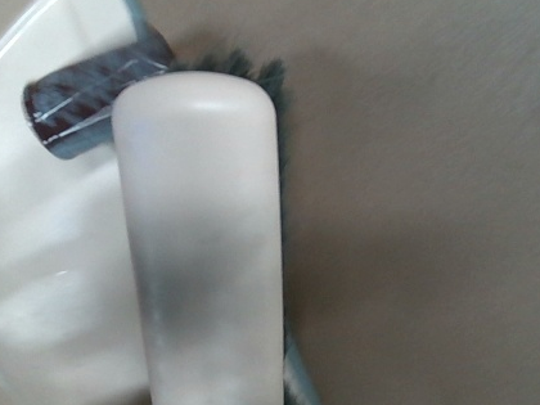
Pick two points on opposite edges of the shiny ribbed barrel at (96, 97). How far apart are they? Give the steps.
True size ≈ 6.0 cm
Endpoints: (33, 130), (174, 58)
Size in pixels = √((174 - 33)² + (130 - 58)²) = 158 px
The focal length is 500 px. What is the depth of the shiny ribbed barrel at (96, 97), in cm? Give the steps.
Depth = focal length · true size / size in pixels = 500 · 6.0 / 158 = 19.0 cm
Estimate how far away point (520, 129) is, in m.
0.150
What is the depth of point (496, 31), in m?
0.146
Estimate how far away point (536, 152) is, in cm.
14.9
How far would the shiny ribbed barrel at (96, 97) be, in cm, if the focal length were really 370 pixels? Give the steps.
Depth = focal length · true size / size in pixels = 370 · 6.0 / 158 = 14.1 cm
